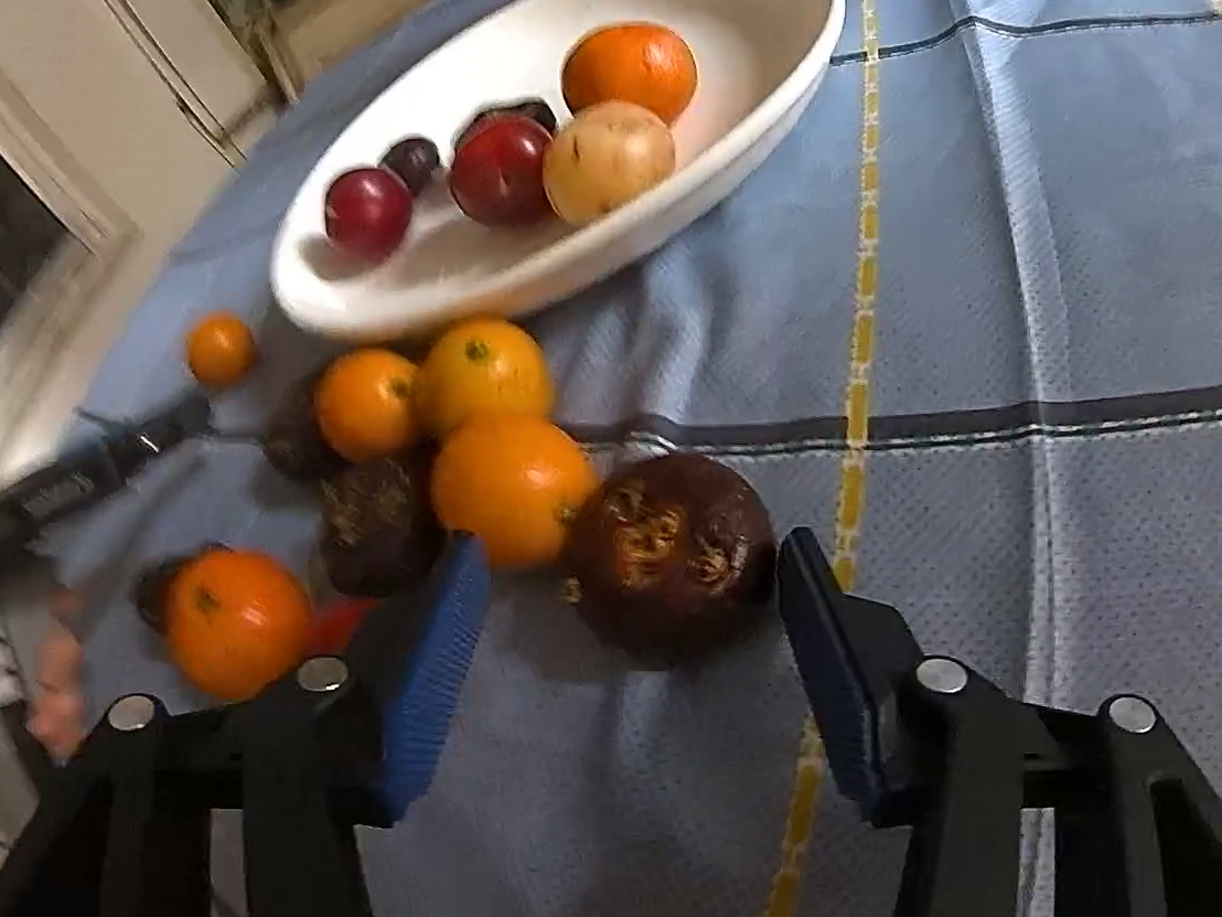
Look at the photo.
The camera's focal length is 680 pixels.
Considering only the image's vertical axis, the way the dark fruit at [370, 200] lies from the wrinkled dark-brown round fruit at [671, 554] is up.
Vertical direction in the photo, the wrinkled dark-brown round fruit at [671, 554] to the white oval plate at [756, 6]: up.
Since the dark fruit at [370, 200] won't move, the wrinkled dark-brown round fruit at [671, 554] must go to the left in the image to meet it.
Compared with the wrinkled dark-brown round fruit at [671, 554], the white oval plate at [756, 6] is, in distance from the camera, farther.
direction to move the dark fruit at [370, 200] to reach the white oval plate at [756, 6], left or right: right
Compared with the wrinkled dark-brown round fruit at [671, 554], the dark fruit at [370, 200] is, in distance from the camera, farther.
